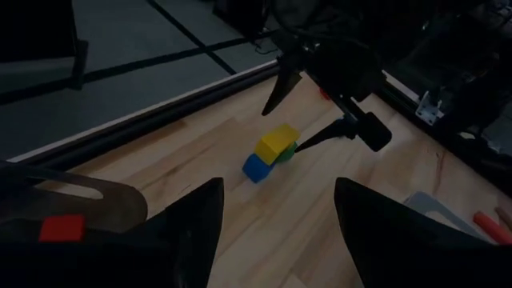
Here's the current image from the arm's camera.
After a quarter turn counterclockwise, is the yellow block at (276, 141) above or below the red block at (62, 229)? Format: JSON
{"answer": "above"}
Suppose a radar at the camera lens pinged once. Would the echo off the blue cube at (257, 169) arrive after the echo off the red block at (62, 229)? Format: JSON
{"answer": "yes"}
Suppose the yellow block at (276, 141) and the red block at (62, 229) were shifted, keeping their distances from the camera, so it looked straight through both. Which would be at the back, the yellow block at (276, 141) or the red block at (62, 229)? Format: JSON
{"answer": "the yellow block"}
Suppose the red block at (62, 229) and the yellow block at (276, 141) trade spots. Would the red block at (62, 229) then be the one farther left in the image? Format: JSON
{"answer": "no"}
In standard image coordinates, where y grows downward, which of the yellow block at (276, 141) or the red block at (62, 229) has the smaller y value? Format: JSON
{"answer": "the yellow block"}
